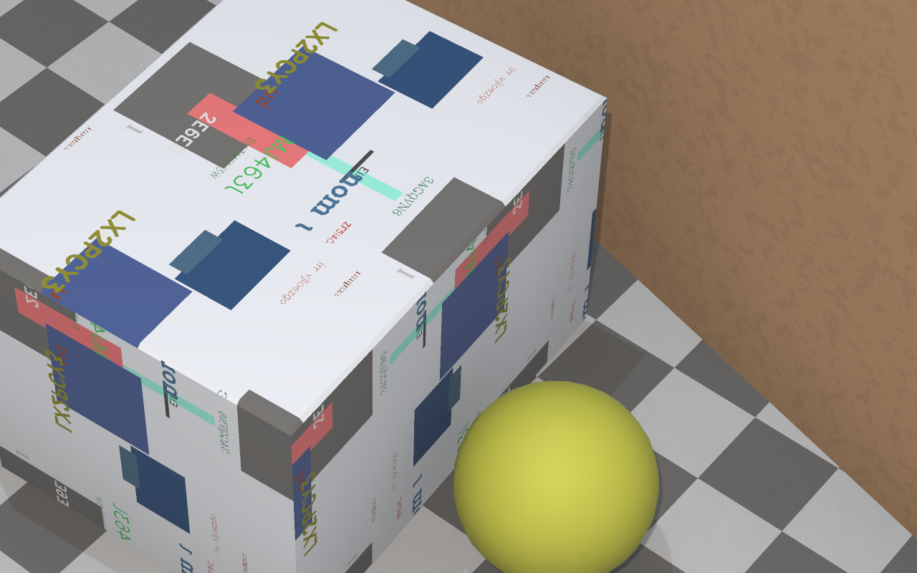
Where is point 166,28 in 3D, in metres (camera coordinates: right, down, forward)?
(-0.069, -0.061, 0.598)

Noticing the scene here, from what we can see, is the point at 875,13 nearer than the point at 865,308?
Yes

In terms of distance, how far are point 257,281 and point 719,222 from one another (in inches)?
4.15

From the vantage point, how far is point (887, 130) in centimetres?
45.1

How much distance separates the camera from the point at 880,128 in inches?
17.80

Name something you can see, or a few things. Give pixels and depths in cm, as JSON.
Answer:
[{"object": "ball", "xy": [556, 480], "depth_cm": 46.7}]

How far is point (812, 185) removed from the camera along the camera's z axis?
47.8 centimetres

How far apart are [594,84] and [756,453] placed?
8.4 cm

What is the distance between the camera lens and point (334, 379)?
17.39 inches

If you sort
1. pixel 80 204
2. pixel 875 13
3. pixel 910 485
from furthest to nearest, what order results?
pixel 910 485 → pixel 80 204 → pixel 875 13

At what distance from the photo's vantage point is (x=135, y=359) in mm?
449

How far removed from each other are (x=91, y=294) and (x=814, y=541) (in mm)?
155

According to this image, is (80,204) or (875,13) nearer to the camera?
(875,13)

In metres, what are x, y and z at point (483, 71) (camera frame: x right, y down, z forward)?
(0.005, -0.042, 0.494)

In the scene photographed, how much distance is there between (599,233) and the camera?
554 mm

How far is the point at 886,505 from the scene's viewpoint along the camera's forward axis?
20.02 inches

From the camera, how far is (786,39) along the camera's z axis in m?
0.46

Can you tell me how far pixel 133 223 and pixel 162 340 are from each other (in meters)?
0.03
